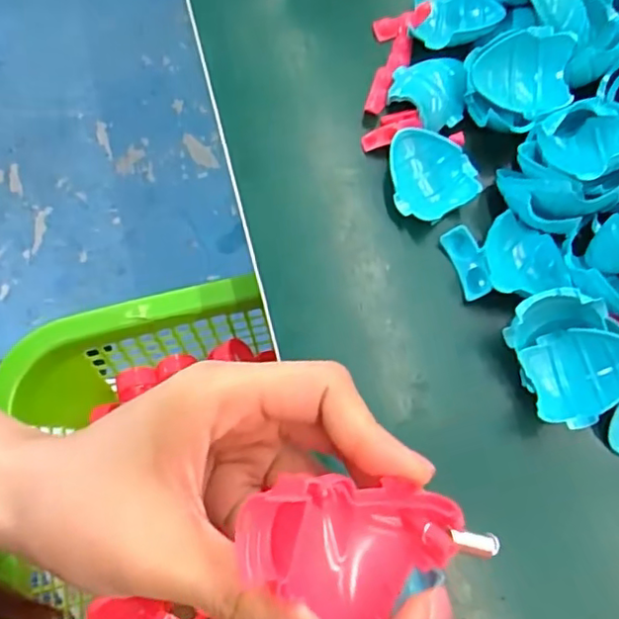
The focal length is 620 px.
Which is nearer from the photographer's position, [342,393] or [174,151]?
[342,393]

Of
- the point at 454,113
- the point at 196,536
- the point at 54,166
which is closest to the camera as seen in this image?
the point at 196,536

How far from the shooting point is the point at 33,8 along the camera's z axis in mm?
1238

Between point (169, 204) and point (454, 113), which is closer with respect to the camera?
point (454, 113)

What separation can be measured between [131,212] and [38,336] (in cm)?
83.2

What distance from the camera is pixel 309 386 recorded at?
18.5 cm

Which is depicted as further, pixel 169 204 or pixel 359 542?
pixel 169 204

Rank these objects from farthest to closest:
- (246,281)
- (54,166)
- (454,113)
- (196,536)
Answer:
(54,166) → (246,281) → (454,113) → (196,536)

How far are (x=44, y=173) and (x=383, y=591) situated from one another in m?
1.116

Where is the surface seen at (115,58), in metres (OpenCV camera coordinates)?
(-0.381, -0.491, 1.220)

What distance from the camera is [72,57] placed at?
1.224 m

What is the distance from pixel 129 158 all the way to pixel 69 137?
4.93 inches

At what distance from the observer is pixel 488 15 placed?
12.10 inches

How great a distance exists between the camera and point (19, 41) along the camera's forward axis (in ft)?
4.025

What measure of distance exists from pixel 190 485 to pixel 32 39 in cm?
130.2

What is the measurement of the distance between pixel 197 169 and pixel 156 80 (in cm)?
20.7

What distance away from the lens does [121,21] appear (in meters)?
1.233

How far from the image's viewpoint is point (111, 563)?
0.572 ft

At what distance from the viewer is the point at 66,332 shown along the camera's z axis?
331mm

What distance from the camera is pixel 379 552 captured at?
186mm

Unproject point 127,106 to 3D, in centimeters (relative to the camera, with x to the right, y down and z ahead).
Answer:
(-34.9, -38.9, 119.1)

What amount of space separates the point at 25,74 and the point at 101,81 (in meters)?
0.152

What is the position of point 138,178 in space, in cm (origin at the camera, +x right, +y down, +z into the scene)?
(-30.9, -23.7, 112.9)
